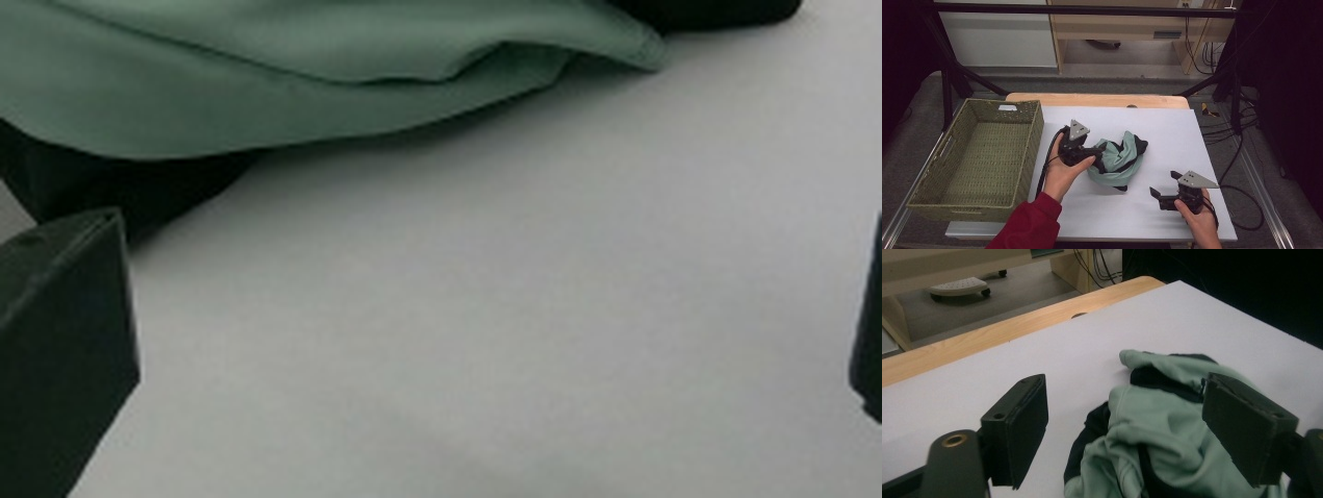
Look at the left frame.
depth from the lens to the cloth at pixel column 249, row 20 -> 17.4cm
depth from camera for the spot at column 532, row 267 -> 17.8cm
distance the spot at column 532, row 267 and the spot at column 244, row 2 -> 8.7cm
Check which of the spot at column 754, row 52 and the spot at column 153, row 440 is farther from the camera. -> The spot at column 754, row 52
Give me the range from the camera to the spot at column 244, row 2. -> 17.3cm
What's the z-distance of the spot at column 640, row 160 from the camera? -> 19.8cm
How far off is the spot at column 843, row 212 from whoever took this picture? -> 18.4cm
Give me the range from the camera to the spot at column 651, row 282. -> 17.4cm
